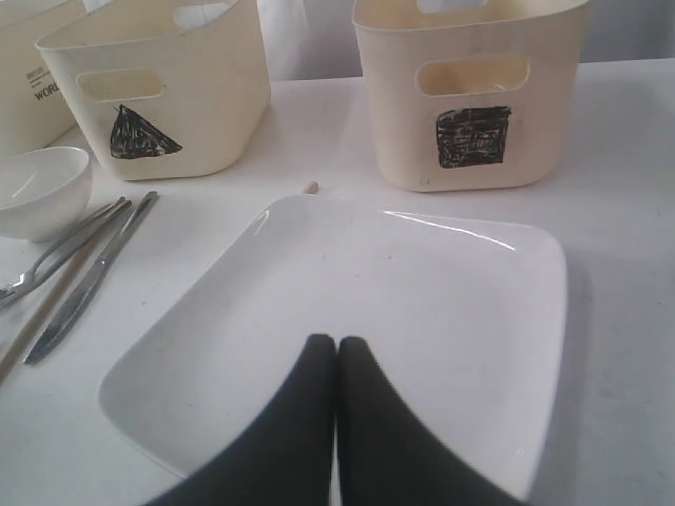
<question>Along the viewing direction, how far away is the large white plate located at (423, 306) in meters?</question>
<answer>Looks like 0.338 m.</answer>
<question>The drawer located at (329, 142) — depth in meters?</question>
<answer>I don't see any drawer in this image.</answer>
